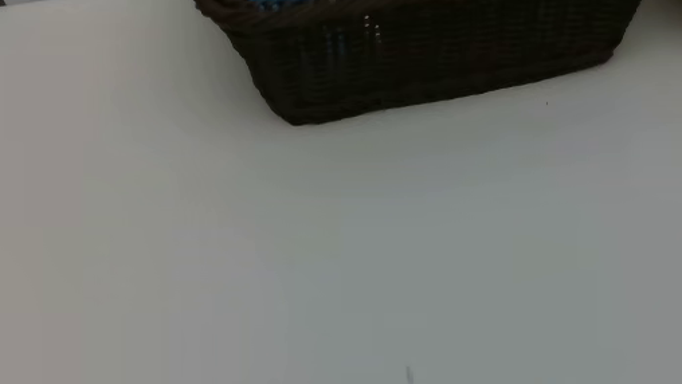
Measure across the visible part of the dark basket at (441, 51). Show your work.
Actual size ~ 24.5 cm
Edges: (234, 47), (615, 47)
Apparent size = 615 - 234 = 381 px
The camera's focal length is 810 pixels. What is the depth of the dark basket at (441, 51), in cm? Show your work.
Distance = focal length * actual size / apparent size = 810 * 24.5 / 381 = 52.1 cm
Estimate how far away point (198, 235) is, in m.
0.466
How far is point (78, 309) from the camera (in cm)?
43.3
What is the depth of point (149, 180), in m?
0.492
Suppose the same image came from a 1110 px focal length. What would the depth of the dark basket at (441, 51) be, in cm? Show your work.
Distance = focal length * actual size / apparent size = 1110 * 24.5 / 381 = 71.4 cm
